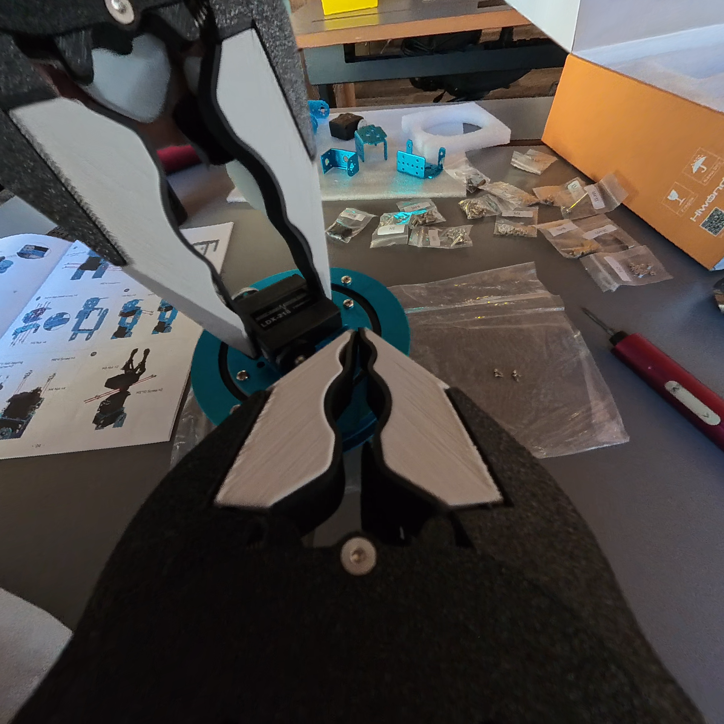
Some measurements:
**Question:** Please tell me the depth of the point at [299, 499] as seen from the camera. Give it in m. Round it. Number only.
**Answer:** 0.07

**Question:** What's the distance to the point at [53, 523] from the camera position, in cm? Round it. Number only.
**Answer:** 20

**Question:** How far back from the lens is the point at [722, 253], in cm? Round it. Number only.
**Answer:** 24

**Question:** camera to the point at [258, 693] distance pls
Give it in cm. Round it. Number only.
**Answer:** 4

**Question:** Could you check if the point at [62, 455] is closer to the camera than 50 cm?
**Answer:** yes

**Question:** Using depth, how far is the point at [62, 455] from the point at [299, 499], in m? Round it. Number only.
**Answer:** 0.27

